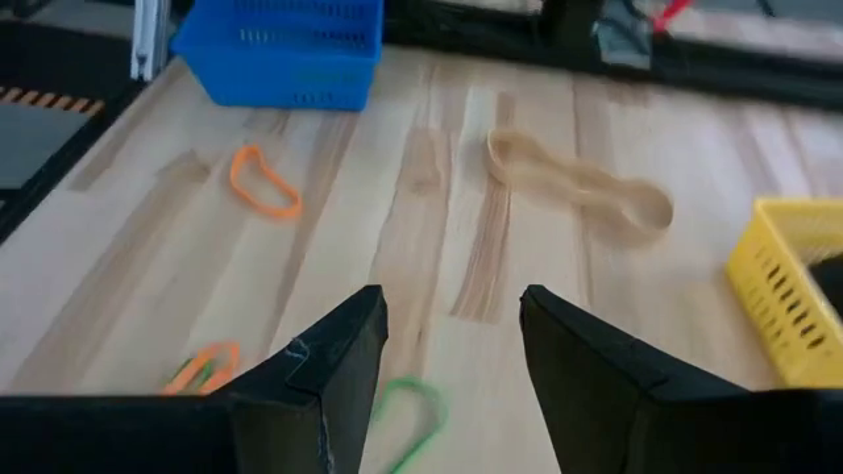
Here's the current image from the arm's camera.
**Question:** If the two vertical halves of the frame changed places, would the part of the yellow basket @ (794, 315) be found to the right of the centre line?
**Answer:** no

**Question:** Should someone behind the camera, looking the same way, grab the blue basket @ (277, 53) with their left or right hand if they want to reach across their body?
**Answer:** right

